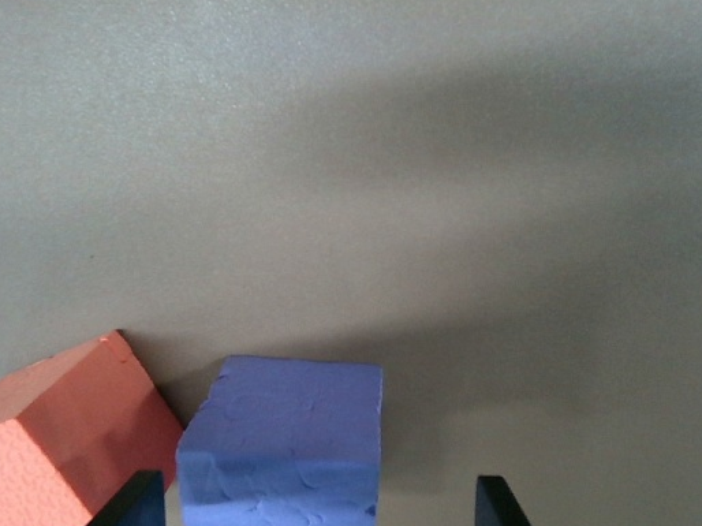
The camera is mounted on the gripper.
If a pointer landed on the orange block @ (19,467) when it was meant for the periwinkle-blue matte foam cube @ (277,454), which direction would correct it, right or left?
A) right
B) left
A
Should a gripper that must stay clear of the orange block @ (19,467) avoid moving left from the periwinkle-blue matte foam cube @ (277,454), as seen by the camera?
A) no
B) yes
B
